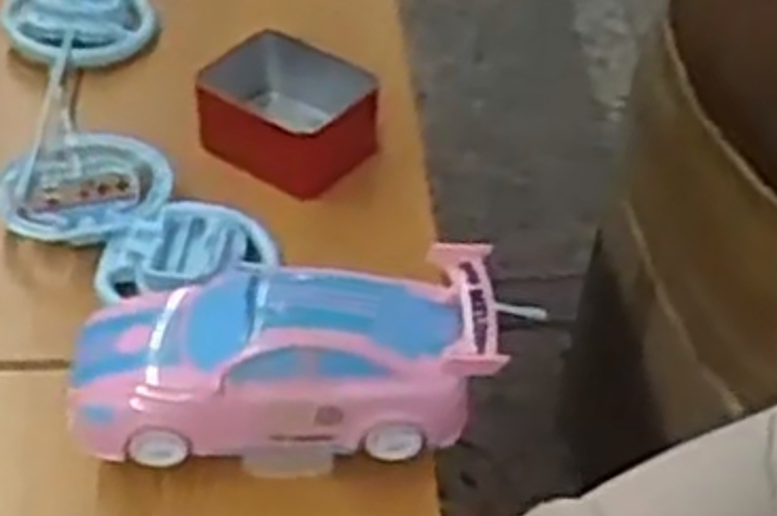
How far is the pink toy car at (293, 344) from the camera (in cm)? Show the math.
Edge pixels: (68, 369), (521, 312)
Actual size ≈ 21.6 cm
Size in pixels = √((521 − 68)² + (369 − 312)²) = 457 px
Focal length ≈ 1380 px
Depth = focal length × actual size ÷ size in pixels = 1380 × 21.6 ÷ 457 = 65.2 cm
